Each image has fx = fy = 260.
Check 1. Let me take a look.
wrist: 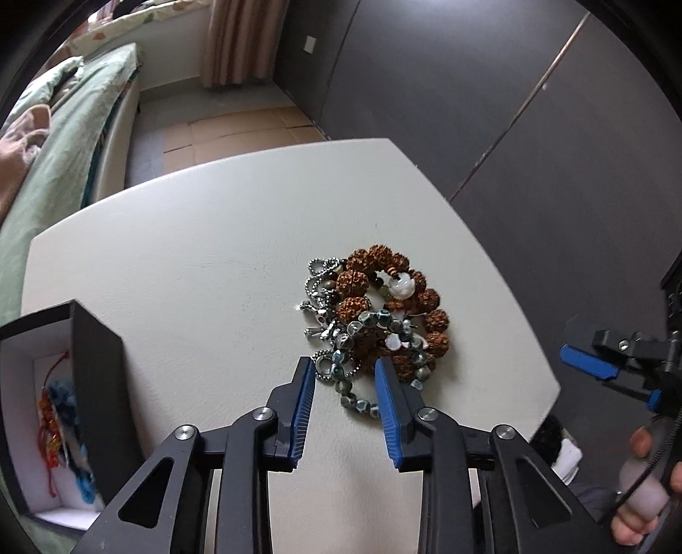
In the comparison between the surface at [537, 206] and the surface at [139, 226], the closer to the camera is the surface at [139, 226].
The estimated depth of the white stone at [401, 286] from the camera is 18 cm.
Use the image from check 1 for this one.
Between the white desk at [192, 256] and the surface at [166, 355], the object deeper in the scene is the white desk at [192, 256].
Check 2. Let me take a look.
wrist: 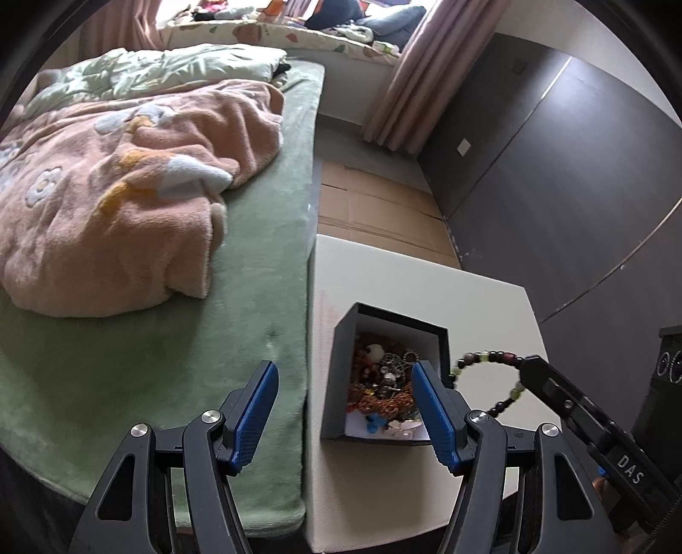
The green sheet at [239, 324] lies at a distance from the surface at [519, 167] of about 118 cm.
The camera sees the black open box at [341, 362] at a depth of 22 cm.
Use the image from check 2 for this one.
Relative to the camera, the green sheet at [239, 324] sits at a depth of 25 cm.
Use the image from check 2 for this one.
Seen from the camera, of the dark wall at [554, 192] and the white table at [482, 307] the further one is the dark wall.
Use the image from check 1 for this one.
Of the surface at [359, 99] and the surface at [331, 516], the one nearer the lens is the surface at [331, 516].
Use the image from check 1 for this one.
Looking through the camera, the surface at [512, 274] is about 55 cm away.
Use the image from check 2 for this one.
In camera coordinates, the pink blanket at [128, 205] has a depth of 16 cm.
